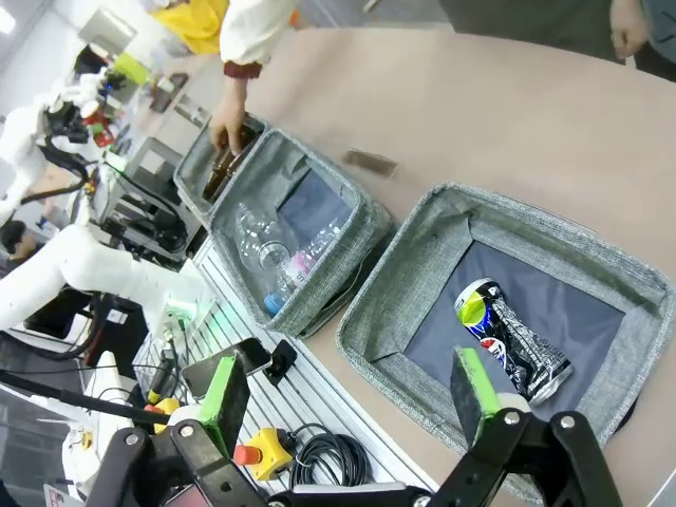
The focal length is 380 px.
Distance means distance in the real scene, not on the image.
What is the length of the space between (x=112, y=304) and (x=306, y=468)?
1777 mm

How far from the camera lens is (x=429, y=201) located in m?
0.411

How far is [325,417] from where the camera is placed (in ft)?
2.072

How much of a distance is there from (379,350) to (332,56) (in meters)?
0.681

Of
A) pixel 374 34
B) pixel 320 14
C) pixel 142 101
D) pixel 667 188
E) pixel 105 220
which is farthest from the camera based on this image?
pixel 142 101

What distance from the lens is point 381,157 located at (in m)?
0.584

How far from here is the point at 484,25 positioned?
1.854ft

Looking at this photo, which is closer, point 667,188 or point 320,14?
point 667,188

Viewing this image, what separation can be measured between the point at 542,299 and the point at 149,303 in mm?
891

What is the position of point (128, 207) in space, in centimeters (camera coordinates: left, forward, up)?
(140.9, 229.4, 35.8)

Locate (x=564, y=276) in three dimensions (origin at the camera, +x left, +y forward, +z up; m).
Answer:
(-0.237, 0.354, -0.016)

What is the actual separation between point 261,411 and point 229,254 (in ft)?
1.095

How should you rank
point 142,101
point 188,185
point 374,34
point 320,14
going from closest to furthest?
point 374,34 → point 188,185 → point 320,14 → point 142,101

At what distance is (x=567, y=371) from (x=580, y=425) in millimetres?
255

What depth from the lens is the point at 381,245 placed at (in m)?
0.507

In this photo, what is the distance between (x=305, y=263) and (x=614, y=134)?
44.6 centimetres

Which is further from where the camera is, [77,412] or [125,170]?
[125,170]

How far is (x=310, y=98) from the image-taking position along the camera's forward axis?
0.776 metres

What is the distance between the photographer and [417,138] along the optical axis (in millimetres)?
558

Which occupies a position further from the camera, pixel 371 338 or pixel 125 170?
pixel 125 170

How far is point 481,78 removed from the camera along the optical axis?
1.720ft

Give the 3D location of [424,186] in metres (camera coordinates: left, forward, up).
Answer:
(-0.119, 0.519, 0.104)

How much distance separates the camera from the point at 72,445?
0.946 m
